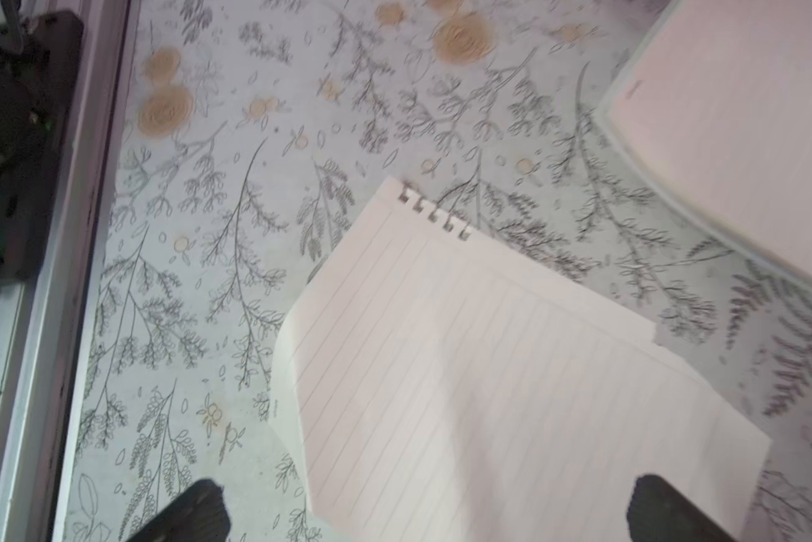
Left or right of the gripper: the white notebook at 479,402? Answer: Right.
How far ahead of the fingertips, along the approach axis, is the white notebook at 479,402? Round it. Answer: 9 cm.
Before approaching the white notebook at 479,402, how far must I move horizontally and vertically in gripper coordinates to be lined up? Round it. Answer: Right: 2 cm / down: 5 cm.
